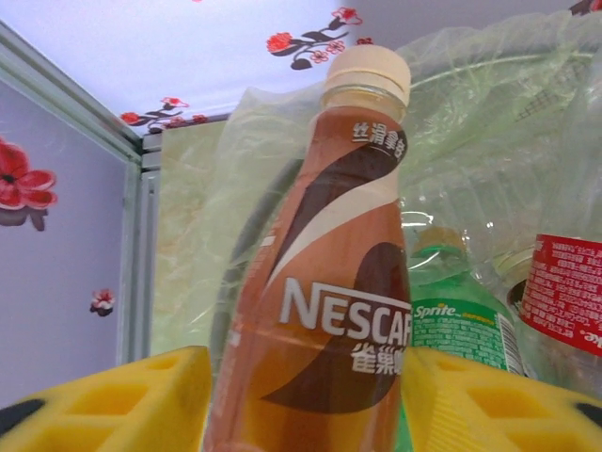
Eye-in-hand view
- Describe the red label's position with the gripper's fingertips as the reference point: three values x, y, z in mm, camera axes x right, y down, z forward.
= (80, -9, 17)
